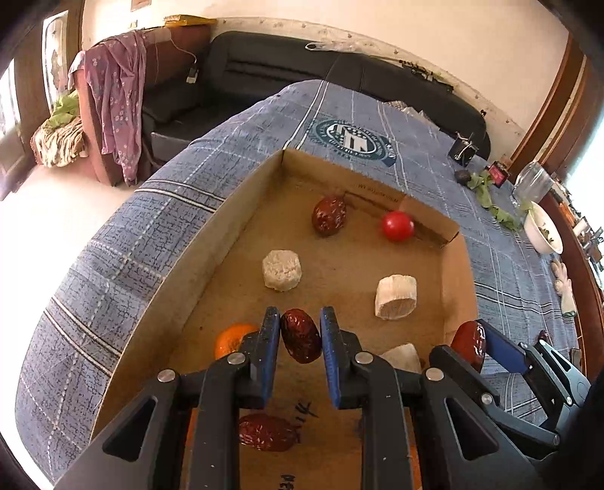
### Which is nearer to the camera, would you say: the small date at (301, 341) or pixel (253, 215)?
small date at (301, 341)

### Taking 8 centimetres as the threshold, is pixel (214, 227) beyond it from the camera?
Yes.

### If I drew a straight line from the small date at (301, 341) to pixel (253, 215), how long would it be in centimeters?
11.9

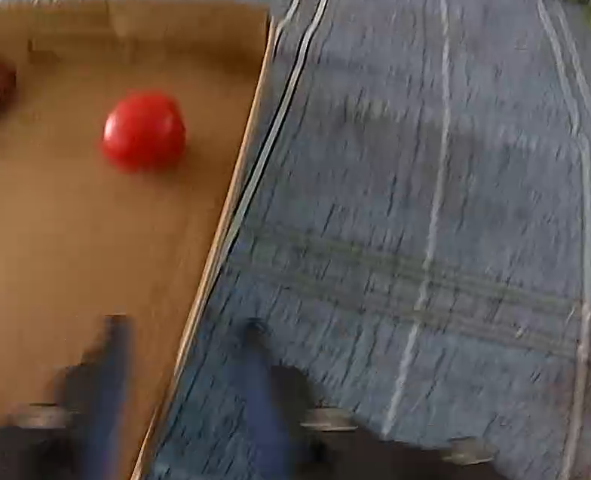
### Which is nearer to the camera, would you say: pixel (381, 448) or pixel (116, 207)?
pixel (381, 448)

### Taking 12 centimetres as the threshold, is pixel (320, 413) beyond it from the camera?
No.

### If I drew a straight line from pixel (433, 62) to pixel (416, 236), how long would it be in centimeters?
9.9

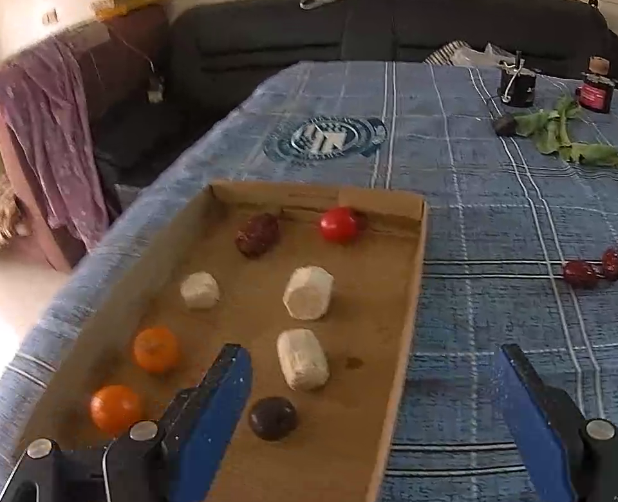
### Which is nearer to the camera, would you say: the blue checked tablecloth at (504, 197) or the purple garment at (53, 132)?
blue checked tablecloth

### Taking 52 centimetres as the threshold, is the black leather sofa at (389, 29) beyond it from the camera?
Yes.

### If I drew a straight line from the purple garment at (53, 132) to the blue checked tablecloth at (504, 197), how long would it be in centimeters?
142.3

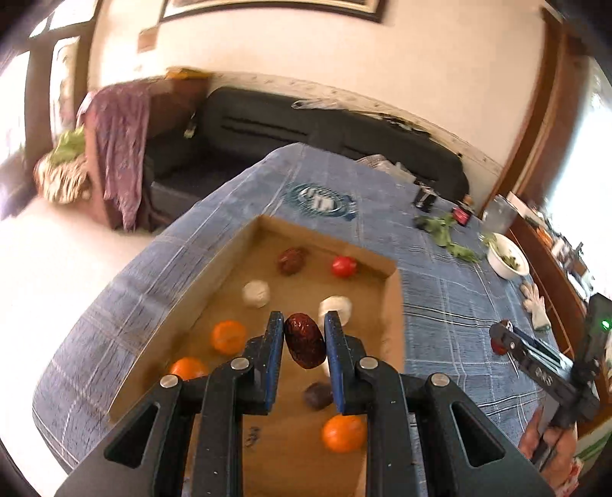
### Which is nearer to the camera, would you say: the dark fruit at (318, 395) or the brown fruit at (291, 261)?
dark fruit

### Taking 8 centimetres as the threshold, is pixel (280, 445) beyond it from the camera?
Yes.

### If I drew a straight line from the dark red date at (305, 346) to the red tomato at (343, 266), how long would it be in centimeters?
19.9

